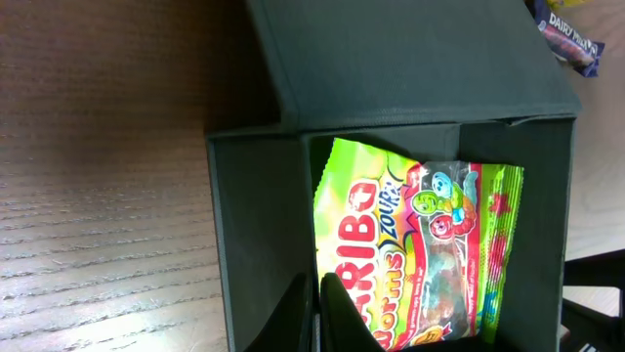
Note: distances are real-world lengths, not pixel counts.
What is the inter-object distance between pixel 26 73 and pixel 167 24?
53mm

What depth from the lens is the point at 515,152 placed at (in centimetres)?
20.7

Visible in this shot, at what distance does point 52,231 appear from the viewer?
119 millimetres

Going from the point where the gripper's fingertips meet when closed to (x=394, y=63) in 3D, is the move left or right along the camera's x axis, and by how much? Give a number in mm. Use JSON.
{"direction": "right", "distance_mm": 30}

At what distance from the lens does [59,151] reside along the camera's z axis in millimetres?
118

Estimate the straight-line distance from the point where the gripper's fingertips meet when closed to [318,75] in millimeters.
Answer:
65

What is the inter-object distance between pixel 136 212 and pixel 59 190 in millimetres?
28

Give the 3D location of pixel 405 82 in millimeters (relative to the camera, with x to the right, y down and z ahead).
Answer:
(33, -34, 114)

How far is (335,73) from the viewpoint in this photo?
4.01 inches

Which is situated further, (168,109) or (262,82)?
(262,82)

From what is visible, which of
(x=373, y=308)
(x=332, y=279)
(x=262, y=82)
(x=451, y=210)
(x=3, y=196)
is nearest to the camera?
(x=332, y=279)

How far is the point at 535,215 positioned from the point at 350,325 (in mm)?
199

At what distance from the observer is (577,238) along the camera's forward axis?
0.417m

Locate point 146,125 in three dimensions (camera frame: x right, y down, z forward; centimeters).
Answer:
(-7.0, -2.1, 13.3)

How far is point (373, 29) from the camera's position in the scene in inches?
4.62

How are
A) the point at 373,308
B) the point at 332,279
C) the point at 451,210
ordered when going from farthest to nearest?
1. the point at 451,210
2. the point at 373,308
3. the point at 332,279

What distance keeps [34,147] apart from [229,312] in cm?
10.8

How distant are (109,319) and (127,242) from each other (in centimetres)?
3.3

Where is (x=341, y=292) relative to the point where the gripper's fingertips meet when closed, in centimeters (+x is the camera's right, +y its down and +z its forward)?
(0.8, -0.5, -1.7)

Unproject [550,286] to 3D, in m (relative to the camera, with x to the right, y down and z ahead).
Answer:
(0.154, 0.072, 0.205)

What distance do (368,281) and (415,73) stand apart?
120 millimetres

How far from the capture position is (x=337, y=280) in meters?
0.086

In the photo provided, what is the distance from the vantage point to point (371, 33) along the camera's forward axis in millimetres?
116

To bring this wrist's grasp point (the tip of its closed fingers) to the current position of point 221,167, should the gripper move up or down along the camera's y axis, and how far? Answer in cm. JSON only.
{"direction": "up", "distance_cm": 3.8}

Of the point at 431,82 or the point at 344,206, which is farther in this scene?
the point at 344,206

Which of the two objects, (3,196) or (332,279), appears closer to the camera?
(332,279)

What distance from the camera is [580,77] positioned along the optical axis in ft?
1.205
